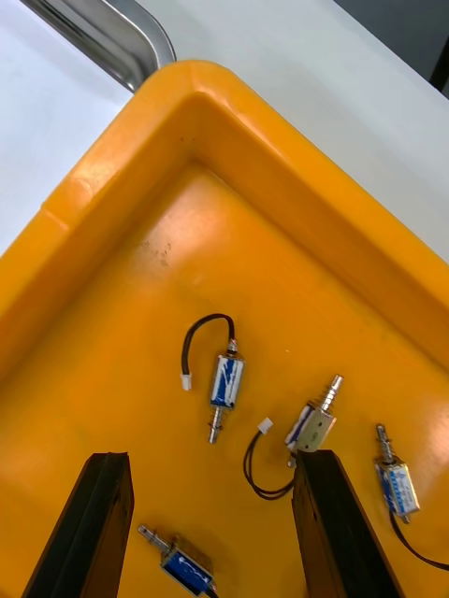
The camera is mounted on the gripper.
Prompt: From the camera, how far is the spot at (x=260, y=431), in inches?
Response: It's roughly 8.6 in from the lens.

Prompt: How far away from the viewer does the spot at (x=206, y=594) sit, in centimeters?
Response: 22.0 cm, roughly.

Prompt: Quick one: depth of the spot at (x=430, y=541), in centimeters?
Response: 23.3 cm, roughly.

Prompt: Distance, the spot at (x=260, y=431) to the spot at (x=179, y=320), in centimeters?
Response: Looks like 8.2 cm.

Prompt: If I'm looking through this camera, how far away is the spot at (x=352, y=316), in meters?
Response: Roughly 0.228 m.

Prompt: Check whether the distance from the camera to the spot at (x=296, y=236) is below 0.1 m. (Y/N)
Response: N

